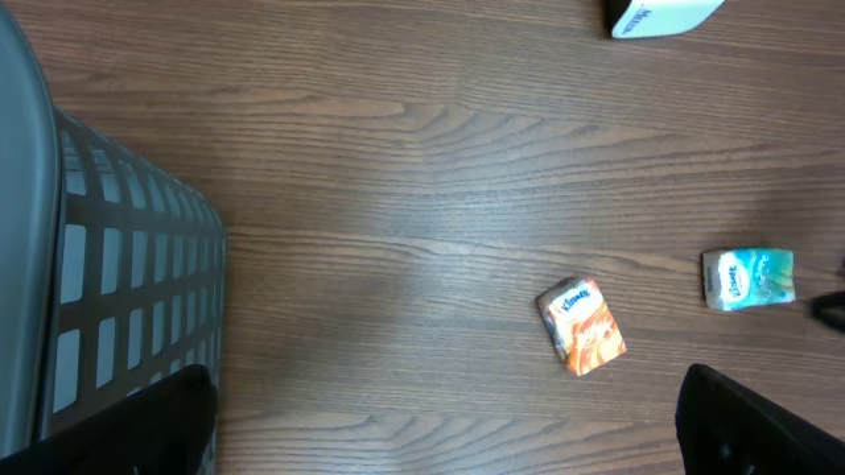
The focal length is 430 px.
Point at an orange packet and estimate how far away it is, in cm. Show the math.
Pixel: (582, 327)
Endpoints: (560, 283), (601, 365)
Apparent size = sqrt((601 - 560)^2 + (365 - 283)^2) = 92 px
Real size ≈ 7.9 cm
Depth = focal length * real size / apparent size = 430 * 7.9 / 92 = 36.9 cm
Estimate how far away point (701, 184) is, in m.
0.419
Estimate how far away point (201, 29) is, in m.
0.379
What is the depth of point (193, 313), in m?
0.273
